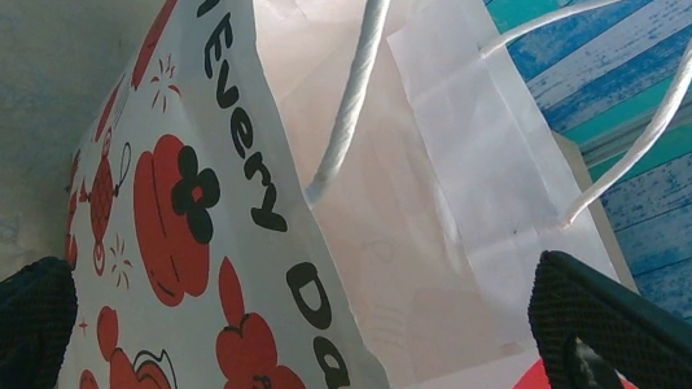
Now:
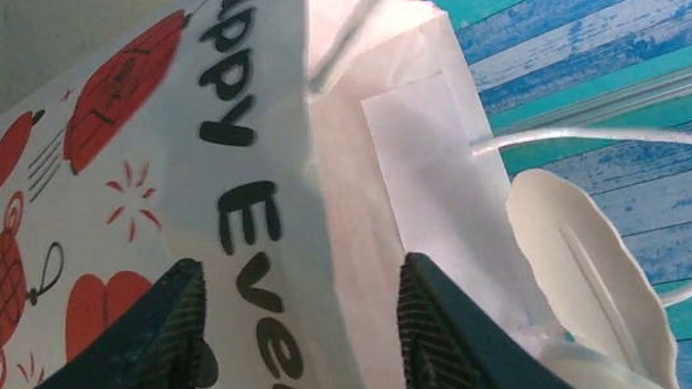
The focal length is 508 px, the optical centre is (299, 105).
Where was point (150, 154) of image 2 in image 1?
[171, 49]
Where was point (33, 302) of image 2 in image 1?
[116, 195]
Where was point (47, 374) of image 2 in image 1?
[126, 243]
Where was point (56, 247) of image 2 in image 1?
[127, 145]
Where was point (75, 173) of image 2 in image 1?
[136, 89]
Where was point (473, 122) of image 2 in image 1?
[481, 28]
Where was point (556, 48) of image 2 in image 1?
[682, 9]
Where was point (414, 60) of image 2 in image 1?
out of view
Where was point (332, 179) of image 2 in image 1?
[375, 111]
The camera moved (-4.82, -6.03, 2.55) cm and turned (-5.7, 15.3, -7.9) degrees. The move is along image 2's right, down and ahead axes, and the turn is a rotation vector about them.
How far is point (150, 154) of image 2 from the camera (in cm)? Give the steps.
In image 1: (171, 49)
Lens distortion: small
Without the rotation = (171, 49) rotated by (5.7, -15.3, 7.9) degrees = (23, -42)
Parallax in y = -42 - 154 = -196 px
Pixels from centre = -42 - 105 = -147 px
Depth = (focal length · move down - pixels from centre · move ahead) / parallax = (508 · (-6.03) - (-147) · 2.55) / (-196) = (-3063.24 - (-374.85)) / (-196) = -2688.39 / (-196) = 13.7 cm
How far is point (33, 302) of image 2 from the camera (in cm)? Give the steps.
In image 1: (116, 195)
Lens distortion: small
Without the rotation = (116, 195) rotated by (5.7, -15.3, 7.9) degrees = (-64, 113)
Parallax in y = 113 - 302 = -189 px
Pixels from centre = 113 - 105 = 8 px
Depth = (focal length · move down - pixels from centre · move ahead) / parallax = (508 · (-6.03) - 8 · 2.55) / (-189) = (-3063.24 - 20.4) / (-189) = -3083.64 / (-189) = 16.3 cm
